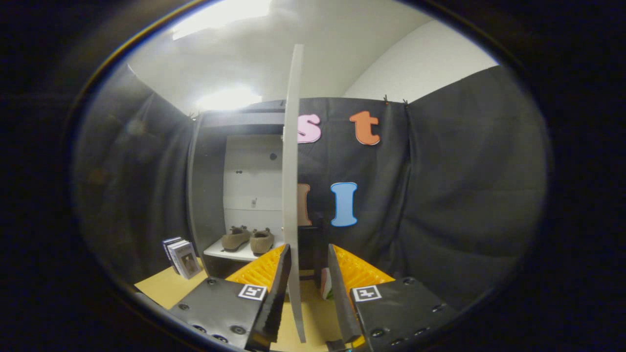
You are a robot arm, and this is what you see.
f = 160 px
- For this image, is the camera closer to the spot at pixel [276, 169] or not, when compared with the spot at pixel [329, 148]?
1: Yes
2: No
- 1
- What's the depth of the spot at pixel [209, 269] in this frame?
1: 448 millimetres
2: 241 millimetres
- 1
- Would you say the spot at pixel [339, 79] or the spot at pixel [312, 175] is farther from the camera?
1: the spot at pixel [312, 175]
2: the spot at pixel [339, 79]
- 2
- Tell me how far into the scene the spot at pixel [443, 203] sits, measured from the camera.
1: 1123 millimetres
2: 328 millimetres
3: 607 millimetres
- 3
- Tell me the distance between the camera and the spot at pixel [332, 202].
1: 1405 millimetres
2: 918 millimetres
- 2
